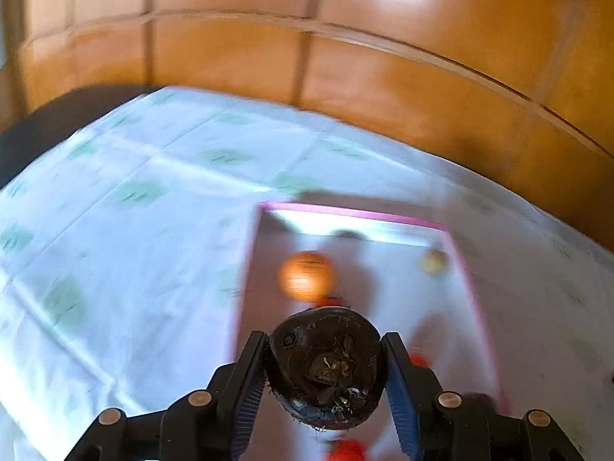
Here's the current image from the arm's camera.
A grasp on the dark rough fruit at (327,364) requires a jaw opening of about 40 mm.
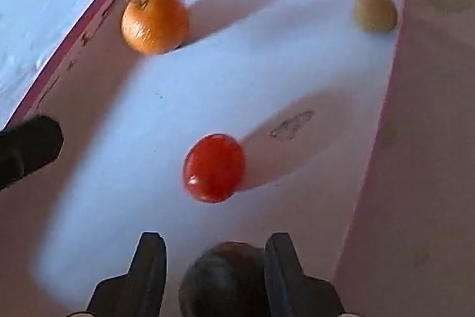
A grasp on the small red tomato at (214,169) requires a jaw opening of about 26 mm.
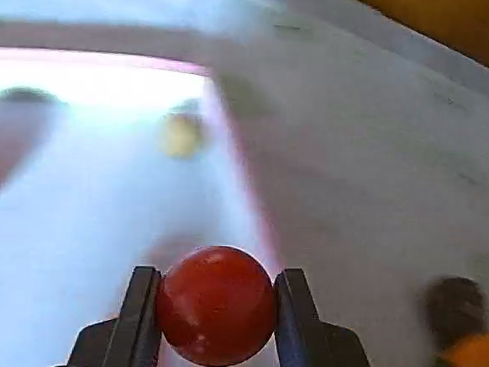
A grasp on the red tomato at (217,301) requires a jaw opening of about 27 mm.
